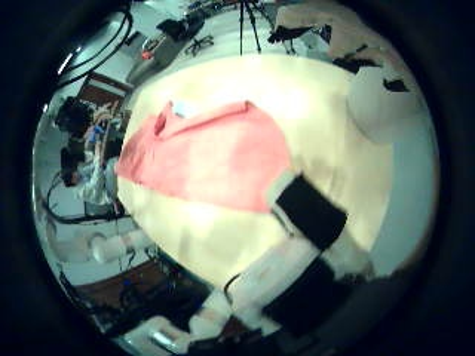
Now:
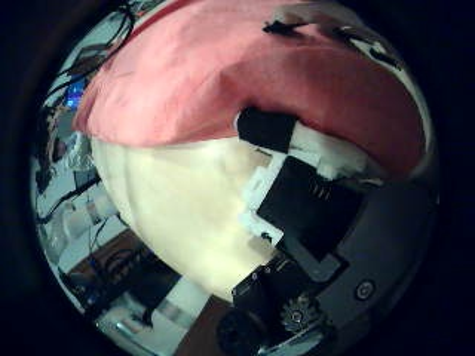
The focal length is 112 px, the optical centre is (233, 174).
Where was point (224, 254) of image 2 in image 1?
[252, 249]
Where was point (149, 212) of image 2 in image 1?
[206, 237]
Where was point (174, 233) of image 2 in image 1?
[223, 246]
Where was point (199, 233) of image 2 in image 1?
[240, 240]
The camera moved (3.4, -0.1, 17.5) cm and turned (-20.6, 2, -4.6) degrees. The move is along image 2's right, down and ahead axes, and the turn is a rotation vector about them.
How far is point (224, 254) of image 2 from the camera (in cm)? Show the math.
In image 1: (252, 249)
Lens distortion: too large to triangulate
Depth by eye ≈ 10.6 cm
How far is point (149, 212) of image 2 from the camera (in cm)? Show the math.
In image 1: (206, 237)
Lens distortion: too large to triangulate
Depth by eye ≈ 14.0 cm
